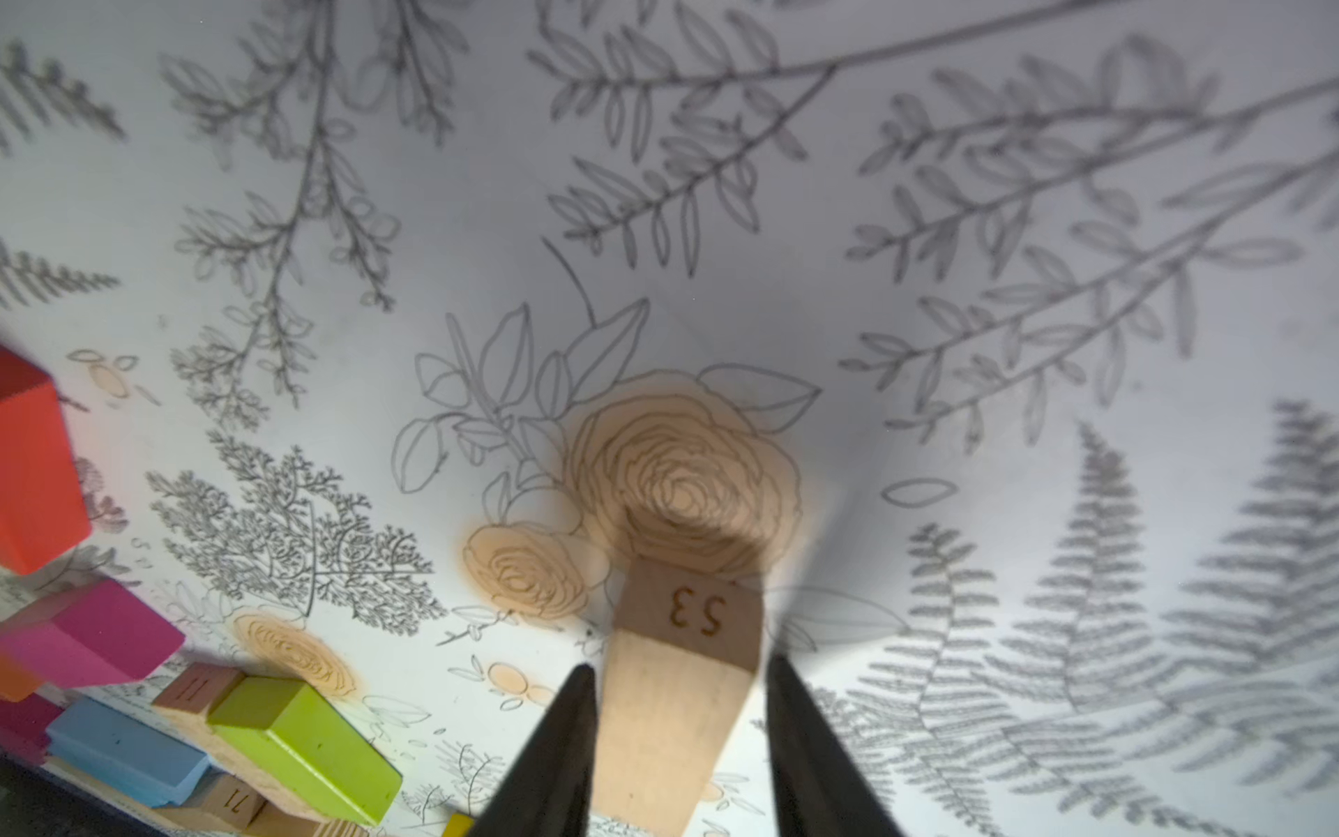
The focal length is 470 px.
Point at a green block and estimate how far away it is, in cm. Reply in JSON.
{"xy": [272, 719], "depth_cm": 14.5}
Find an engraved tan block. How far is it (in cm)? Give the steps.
Pixel: (685, 643)
Opposite edges: (603, 681), (734, 723)
Apparent size = sqrt((734 - 603)^2 + (723 - 681)^2) = 138 px
Real size: about 2.4 cm
Distance from the camera = focal length * real size / apparent size = 470 * 2.4 / 138 = 8.2 cm
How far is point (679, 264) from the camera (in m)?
0.061
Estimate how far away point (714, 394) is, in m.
0.069
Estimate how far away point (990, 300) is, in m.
0.055
